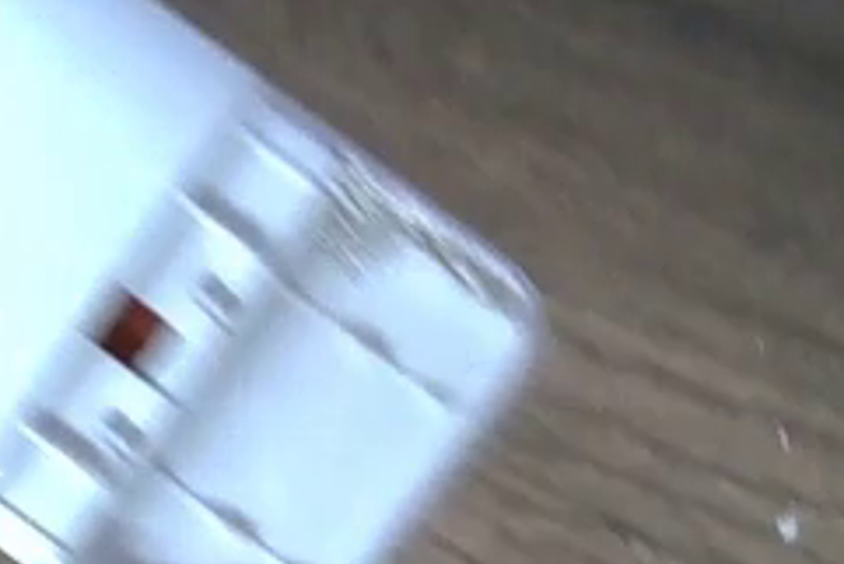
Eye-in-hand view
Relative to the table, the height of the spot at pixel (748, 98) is zero millimetres.
